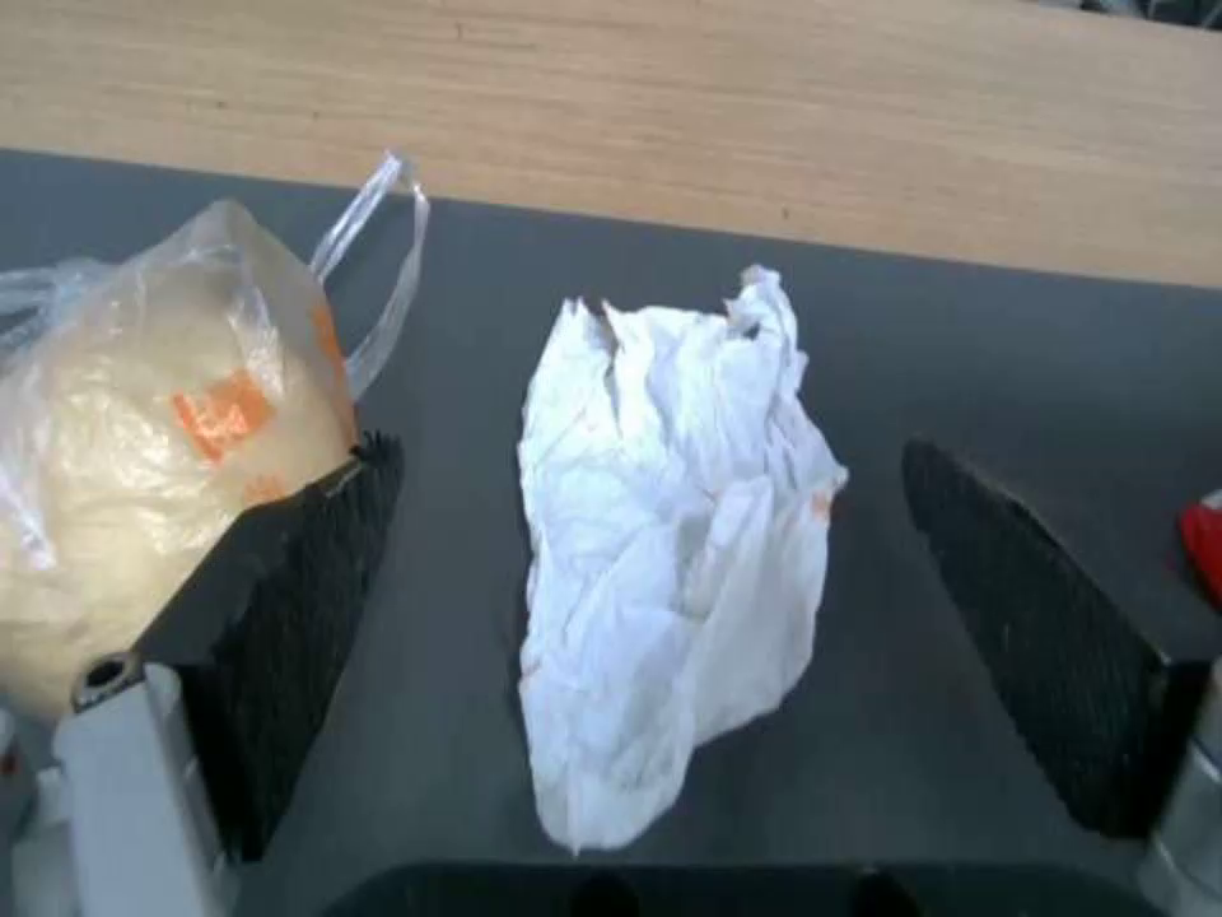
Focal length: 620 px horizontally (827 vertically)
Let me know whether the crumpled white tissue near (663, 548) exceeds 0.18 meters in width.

No

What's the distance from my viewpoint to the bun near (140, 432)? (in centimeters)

About 11.3 centimeters.

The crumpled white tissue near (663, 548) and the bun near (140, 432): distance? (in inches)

Straight line: 4.3 inches.

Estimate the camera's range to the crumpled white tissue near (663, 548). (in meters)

0.152 meters or so.

